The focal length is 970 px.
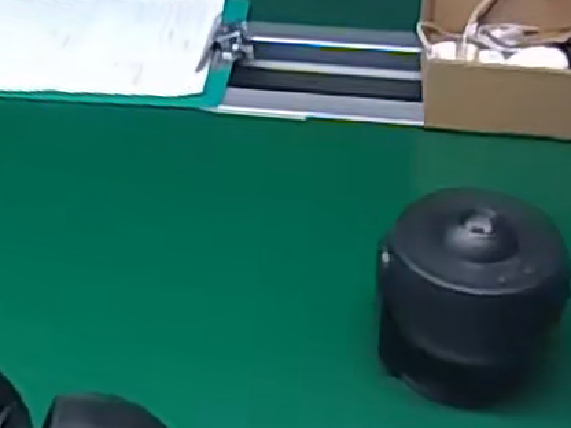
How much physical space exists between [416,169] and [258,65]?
192 millimetres

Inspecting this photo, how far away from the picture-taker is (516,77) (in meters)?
0.83

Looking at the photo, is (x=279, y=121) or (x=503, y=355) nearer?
(x=503, y=355)

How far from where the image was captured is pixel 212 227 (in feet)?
2.94

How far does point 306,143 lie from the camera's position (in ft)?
2.93

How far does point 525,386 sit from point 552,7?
45.3 centimetres

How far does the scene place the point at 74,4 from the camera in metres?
1.00

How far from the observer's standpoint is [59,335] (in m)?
0.90

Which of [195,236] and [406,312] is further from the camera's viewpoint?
[195,236]

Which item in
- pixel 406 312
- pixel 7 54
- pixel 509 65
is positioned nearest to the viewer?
pixel 406 312

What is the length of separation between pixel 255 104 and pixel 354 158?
0.343 feet

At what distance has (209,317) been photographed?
35.40 inches

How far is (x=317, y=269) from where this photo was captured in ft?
2.97

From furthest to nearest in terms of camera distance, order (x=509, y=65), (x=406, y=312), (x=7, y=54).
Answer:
(x=7, y=54) > (x=509, y=65) > (x=406, y=312)

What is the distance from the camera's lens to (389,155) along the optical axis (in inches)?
35.41

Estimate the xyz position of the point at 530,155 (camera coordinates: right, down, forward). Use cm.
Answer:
(22.1, -5.3, 88.3)

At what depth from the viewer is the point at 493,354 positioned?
23.57 inches

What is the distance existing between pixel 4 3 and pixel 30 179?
0.22 meters

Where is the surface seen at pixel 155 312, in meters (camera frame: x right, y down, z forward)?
(-0.120, 0.091, 0.894)

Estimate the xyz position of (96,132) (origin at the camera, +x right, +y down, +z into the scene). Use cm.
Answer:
(-17.2, -7.4, 87.1)

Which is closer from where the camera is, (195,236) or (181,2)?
(195,236)

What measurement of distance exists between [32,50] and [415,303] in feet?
1.72

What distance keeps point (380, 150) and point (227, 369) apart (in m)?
0.25
